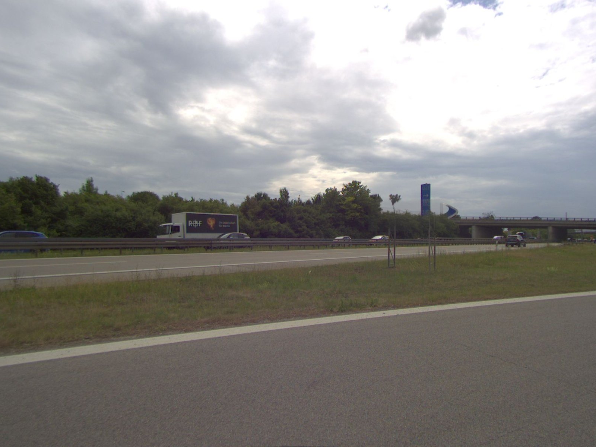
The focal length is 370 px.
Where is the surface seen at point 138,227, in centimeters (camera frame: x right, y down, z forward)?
(-1764, 45, 4053)

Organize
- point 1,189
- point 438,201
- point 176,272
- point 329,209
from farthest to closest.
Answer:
point 329,209, point 1,189, point 438,201, point 176,272

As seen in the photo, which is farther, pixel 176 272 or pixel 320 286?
pixel 176 272

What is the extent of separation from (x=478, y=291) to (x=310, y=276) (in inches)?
182

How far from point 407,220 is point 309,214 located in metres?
49.4

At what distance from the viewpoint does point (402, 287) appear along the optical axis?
9428 millimetres

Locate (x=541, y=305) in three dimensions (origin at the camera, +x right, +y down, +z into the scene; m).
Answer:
(4.73, 1.53, 7.10)

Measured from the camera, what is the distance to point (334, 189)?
71.1 metres

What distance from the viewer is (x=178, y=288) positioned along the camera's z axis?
8.83 m

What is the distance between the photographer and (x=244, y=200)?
190ft

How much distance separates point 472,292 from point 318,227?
5547cm

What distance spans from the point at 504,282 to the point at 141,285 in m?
9.59

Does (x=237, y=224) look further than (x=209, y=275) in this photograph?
Yes

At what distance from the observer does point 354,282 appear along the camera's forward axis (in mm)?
10335

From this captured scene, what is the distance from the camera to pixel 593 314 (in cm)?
645

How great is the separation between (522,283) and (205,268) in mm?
9693

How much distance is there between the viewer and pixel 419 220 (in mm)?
14973

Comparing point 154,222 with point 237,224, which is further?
point 154,222

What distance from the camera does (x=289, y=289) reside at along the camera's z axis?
8966 millimetres

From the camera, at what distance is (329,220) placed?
66288 mm

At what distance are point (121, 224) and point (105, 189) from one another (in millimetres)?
16107

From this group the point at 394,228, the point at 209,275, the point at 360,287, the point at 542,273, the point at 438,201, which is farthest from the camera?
the point at 394,228

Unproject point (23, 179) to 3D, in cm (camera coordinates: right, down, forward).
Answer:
(-2628, -405, 3506)
